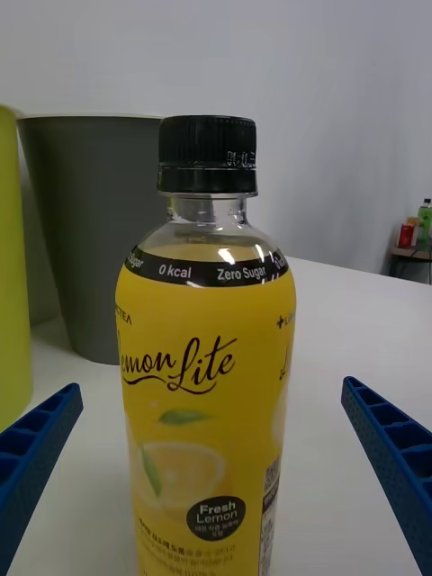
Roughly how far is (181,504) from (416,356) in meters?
0.352

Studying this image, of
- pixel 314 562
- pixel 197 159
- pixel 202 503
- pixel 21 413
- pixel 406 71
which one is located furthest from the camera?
pixel 406 71

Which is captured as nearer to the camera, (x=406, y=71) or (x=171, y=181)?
(x=171, y=181)

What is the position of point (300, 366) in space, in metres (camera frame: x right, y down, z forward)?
(0.088, 0.080, 0.365)

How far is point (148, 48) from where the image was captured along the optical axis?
45.1 centimetres

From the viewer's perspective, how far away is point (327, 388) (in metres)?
0.329

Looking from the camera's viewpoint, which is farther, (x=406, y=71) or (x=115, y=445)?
(x=406, y=71)

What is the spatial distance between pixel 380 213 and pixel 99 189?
4.007 feet

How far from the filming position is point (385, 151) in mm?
1149

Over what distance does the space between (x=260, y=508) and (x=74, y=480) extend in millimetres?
152

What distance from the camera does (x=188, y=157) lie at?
95 millimetres

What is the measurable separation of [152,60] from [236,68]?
0.551 feet

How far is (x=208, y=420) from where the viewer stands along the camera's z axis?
0.108 m

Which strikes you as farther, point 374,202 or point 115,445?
point 374,202

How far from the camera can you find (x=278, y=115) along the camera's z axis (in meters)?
0.680

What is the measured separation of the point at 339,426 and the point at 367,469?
44mm

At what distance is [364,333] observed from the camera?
440 mm

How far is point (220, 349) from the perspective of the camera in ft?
0.329

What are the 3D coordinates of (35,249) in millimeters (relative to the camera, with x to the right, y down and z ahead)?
(-212, -47, 417)

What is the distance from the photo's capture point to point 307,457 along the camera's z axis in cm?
25.0

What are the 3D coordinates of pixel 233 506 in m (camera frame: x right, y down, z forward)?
(0.007, 0.076, 0.123)

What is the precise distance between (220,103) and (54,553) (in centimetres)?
58.4

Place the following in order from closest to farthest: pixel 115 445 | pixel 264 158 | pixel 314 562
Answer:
pixel 314 562 < pixel 115 445 < pixel 264 158
